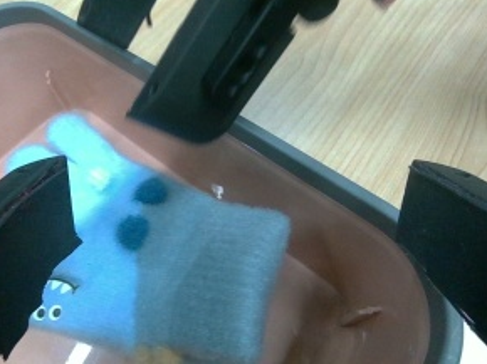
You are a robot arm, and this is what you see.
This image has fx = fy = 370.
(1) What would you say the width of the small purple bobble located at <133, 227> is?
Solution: Looks like 1.3 cm.
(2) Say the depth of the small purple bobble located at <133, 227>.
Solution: I'd estimate 14.4 cm.
